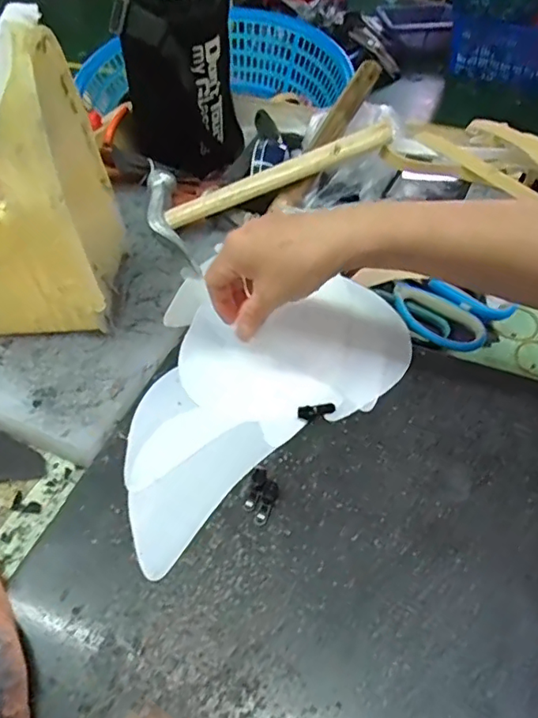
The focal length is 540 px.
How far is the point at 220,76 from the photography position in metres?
0.583

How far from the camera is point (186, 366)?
1.410ft

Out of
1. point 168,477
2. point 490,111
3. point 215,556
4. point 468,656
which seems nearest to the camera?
point 468,656

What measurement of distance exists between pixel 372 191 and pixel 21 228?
31.9cm

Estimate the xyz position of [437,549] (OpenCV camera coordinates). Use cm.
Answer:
(10.5, 11.8, 33.5)

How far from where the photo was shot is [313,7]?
2429 millimetres

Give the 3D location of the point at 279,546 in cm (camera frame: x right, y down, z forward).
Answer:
(0.7, 11.7, 33.9)

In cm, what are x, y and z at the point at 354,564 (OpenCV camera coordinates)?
(5.2, 12.6, 33.0)

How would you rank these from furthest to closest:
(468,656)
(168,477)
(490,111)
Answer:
(490,111), (168,477), (468,656)

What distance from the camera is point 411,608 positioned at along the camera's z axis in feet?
1.024

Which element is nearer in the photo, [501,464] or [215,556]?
[215,556]

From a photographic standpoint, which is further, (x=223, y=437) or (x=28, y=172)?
(x=223, y=437)

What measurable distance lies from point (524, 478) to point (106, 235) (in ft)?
1.255

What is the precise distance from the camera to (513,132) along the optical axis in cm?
51.5

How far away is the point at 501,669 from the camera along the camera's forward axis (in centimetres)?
29.2

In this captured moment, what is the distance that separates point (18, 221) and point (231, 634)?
0.292m

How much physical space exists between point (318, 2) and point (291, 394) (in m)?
2.553

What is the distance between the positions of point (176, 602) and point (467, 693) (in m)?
0.167

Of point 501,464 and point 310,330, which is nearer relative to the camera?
point 501,464

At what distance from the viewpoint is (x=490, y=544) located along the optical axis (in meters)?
0.338

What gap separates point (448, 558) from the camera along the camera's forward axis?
0.331m

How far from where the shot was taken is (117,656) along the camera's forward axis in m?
0.301

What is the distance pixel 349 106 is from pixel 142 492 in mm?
412
